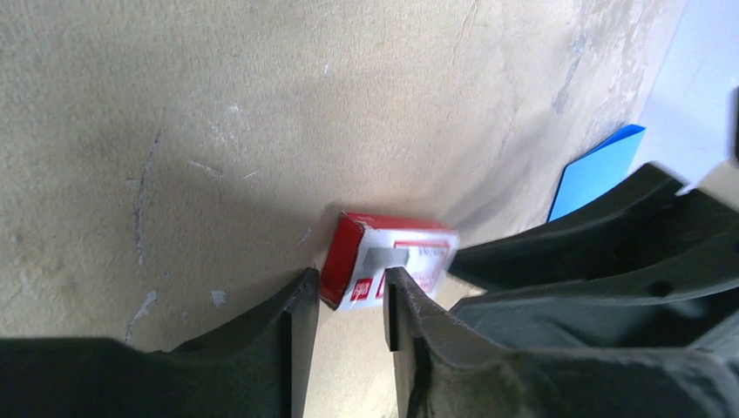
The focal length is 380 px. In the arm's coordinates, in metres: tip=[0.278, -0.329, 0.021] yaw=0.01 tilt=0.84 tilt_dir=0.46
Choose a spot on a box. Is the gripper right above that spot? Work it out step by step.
Box: at (378, 243)
Spot straight below the gripper: (355, 275)
Gap right in the picture ≈ 0.010 m
Gap up in the picture ≈ 0.011 m
Picture right, in the arm's axes = (cos(yaw), sin(yaw)) = (cos(0.01), sin(0.01)) = (1.000, 0.010)
Picture up, in the arm's axes = (-sin(yaw), cos(yaw)) = (-0.010, 1.000)
Move = gap right × picture right + gap up × picture up = 0.010 × (1.000, 0.010) + 0.011 × (-0.010, 1.000) = (0.010, 0.011) m
Goal = tip + move = (0.278, -0.329) + (0.010, 0.011) = (0.288, -0.318) m
Distance to move = √(0.010² + 0.011²) = 0.015 m
Lined up (within 0.02 m)? 0.015 < 0.02, so yes
